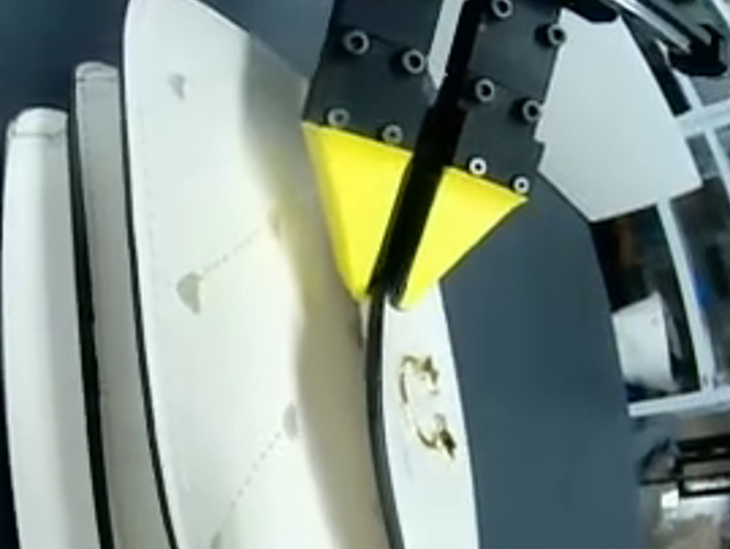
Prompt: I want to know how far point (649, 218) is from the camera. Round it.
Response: approximately 278 centimeters

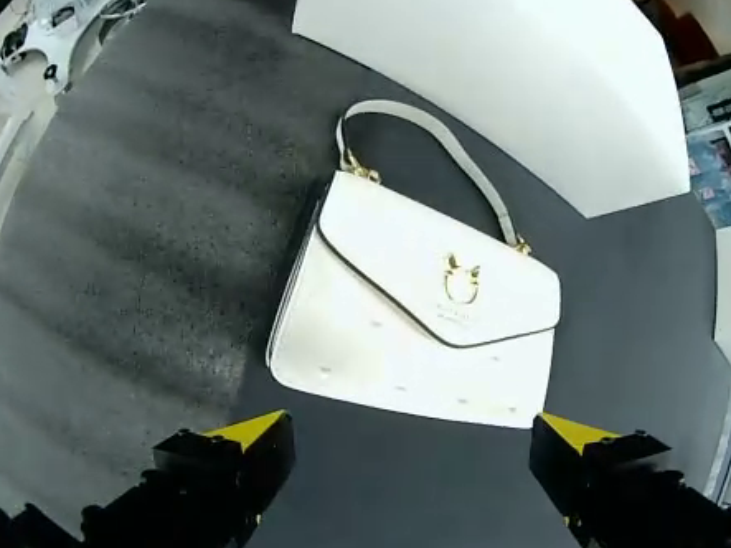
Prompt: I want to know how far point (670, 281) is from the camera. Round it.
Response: approximately 42 centimeters

